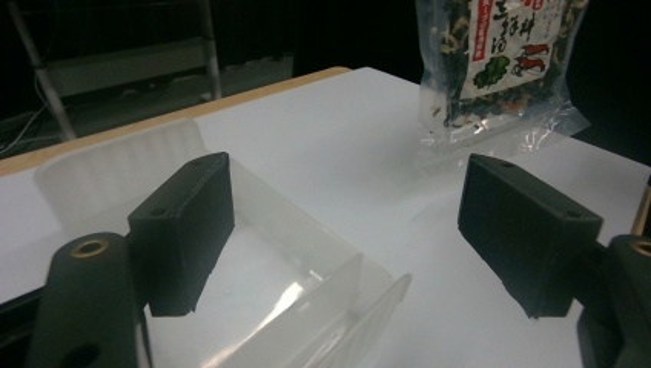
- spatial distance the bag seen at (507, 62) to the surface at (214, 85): 175.8 centimeters
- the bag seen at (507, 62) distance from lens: 29.5 centimeters
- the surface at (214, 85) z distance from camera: 181.5 centimeters
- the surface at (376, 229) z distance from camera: 33.2 centimeters
